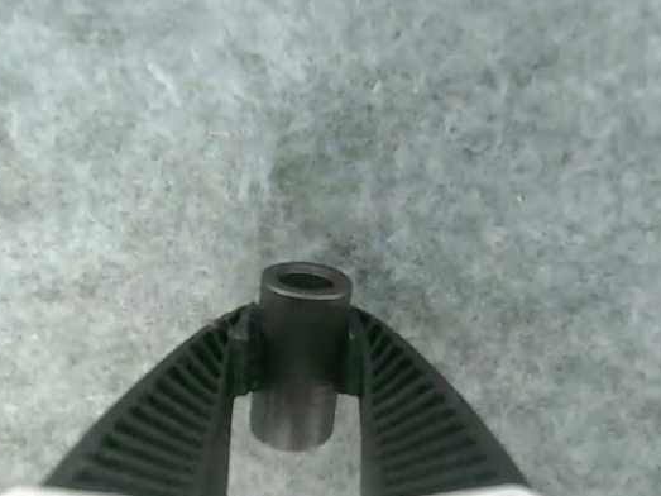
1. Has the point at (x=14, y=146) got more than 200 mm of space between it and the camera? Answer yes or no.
No
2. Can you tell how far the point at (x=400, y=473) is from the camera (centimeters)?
8.5
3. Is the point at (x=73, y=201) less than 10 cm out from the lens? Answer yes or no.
No
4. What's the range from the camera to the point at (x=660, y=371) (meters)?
0.133
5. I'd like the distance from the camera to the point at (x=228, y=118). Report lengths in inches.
5.2
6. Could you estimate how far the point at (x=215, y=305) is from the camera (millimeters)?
138
